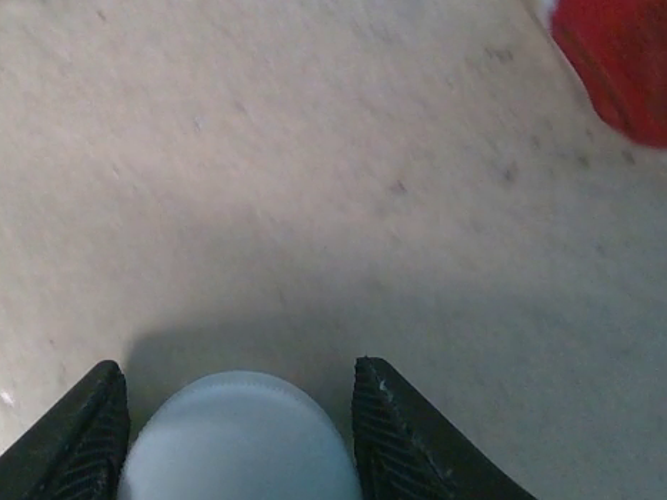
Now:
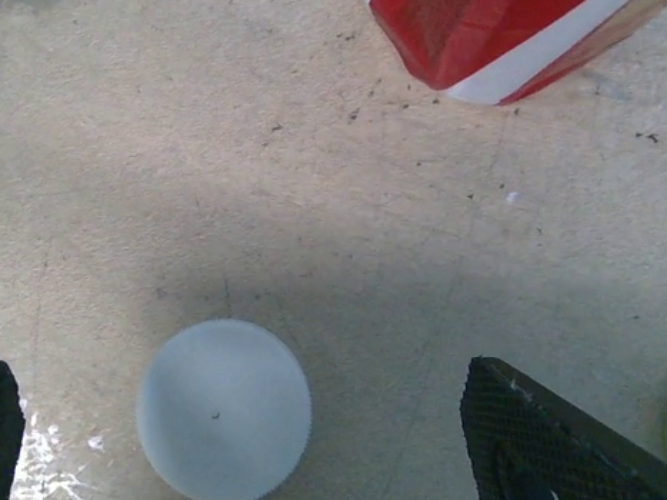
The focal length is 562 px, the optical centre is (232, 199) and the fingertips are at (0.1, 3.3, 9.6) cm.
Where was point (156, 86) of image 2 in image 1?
[221, 118]
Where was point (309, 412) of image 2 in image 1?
out of view
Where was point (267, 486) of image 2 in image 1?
out of view
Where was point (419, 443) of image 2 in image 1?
out of view
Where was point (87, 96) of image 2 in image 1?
[120, 129]
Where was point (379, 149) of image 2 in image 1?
[544, 225]
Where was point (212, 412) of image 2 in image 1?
out of view
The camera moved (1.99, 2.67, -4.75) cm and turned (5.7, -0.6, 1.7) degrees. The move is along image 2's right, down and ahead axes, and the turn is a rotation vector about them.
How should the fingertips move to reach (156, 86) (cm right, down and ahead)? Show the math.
Same point in image 1: (221, 118)
Lens distortion: small
Without the rotation = (221, 118) rotated by (-5.7, 0.6, -1.7) degrees = (225, 175)
Parallax in y = 175 - 86 = 89 px
Pixels from centre = 175 - 199 = -24 px
Depth = (focal length * move down - pixels from centre * move ahead) / parallax = (562 * 2.67 - (-24) * (-4.75)) / 89 = (1500.54 - 114) / 89 = 1386.54 / 89 = 15.6 cm
Right of the camera = (x - centre x) * depth / focal length = (156 - 232) * 15.6 / 562 = -2.1 cm
Down from the camera = (y - centre y) * depth / focal length = (86 - 199) * 15.6 / 562 = -3.1 cm
Offset = (right, down, depth) - fingertips = (-2.1, -3.1, 15.6) - (0.1, 3.3, 9.6) = (-2.2, -6.4, 6.0) cm
If I closed now, would that point be between the fingertips? no
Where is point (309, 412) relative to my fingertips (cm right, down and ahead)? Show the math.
Same point in image 1: out of view, so can't triangulate
Depth by eye ~ 12.4 cm
Right of the camera = (x - centre x) * depth / focal length = (309 - 232) * 12.4 / 562 = 1.7 cm
Down from the camera = (y - centre y) * depth / focal length = (412 - 199) * 12.4 / 562 = 4.7 cm
Offset = (right, down, depth) - fingertips = (1.7, 4.7, 12.4) - (0.1, 3.3, 9.6) = (1.6, 1.4, 2.8) cm
If I closed now, would that point be between the fingertips? no
